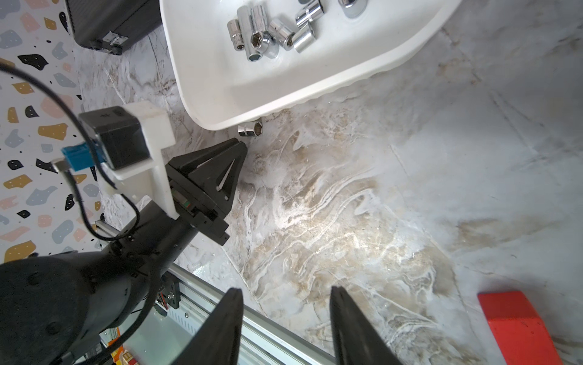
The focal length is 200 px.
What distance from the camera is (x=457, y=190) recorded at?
166 mm

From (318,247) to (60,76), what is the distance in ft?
2.45

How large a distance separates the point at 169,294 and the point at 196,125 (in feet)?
1.11

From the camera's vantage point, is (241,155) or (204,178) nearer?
(204,178)

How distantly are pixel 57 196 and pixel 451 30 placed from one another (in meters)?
0.86

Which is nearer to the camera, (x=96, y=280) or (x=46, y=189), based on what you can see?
(x=96, y=280)

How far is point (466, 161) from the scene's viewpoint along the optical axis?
0.524 feet

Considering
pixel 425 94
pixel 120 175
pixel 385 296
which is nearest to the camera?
pixel 120 175

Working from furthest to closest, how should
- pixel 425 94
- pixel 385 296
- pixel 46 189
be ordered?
1. pixel 46 189
2. pixel 385 296
3. pixel 425 94

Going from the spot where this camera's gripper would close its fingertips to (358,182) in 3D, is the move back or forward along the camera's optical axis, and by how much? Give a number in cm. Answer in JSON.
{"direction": "forward", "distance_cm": 10.9}

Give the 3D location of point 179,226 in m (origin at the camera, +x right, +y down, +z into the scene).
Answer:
(-0.104, 0.040, 0.198)

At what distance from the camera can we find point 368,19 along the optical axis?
6.80 inches

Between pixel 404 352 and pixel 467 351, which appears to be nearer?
pixel 467 351

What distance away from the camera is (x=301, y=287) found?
0.870 ft

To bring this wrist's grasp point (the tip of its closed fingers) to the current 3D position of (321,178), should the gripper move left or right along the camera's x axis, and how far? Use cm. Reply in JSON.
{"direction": "right", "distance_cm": 3.7}

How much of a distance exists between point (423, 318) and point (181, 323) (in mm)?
473

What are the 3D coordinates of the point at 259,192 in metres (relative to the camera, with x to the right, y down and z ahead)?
(-0.036, 0.013, 0.272)

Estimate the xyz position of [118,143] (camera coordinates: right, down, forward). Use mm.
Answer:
(-108, -23, 131)

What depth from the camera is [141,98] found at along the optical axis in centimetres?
37.4

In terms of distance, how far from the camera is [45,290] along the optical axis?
0.403ft

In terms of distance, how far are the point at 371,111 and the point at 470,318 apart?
0.19m

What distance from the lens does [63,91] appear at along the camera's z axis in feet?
1.73

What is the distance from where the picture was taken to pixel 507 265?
0.520ft

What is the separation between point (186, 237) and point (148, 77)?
0.30m

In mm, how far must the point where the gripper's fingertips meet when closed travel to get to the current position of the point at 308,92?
122

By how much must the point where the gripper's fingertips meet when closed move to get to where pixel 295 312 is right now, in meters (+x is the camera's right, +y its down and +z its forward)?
(0.011, 0.115, 0.182)

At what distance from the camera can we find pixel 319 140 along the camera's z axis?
21.7 centimetres
